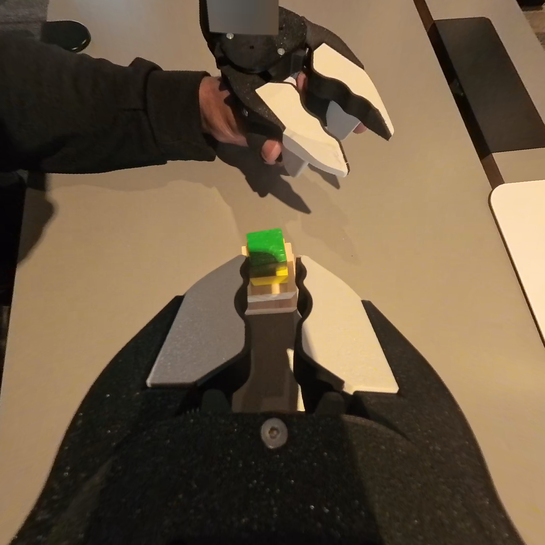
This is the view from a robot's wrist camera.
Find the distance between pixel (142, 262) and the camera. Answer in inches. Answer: 10.3
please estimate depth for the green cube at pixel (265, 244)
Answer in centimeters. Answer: 13.0
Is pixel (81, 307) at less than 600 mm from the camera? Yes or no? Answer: Yes.
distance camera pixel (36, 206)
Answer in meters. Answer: 0.273
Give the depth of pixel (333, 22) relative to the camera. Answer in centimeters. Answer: 36.4
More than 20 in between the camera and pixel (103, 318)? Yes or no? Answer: No.
